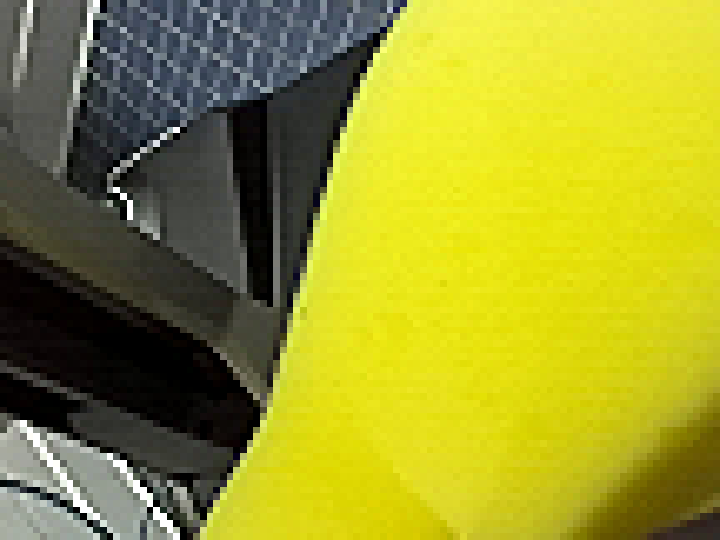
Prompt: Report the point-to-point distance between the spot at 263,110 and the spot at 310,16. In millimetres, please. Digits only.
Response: 323

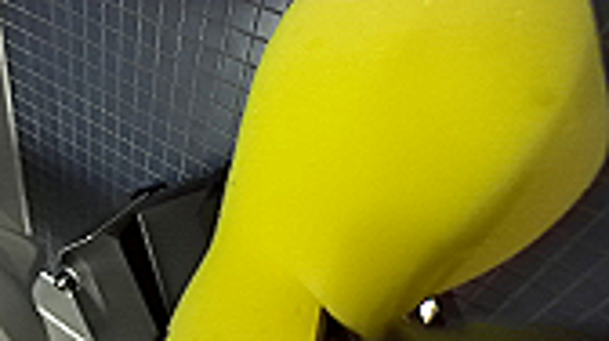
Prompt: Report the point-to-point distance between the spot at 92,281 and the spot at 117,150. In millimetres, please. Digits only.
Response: 387

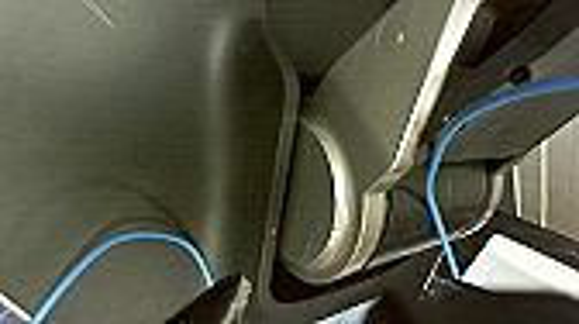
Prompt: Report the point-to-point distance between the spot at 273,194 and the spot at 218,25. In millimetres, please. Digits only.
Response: 112

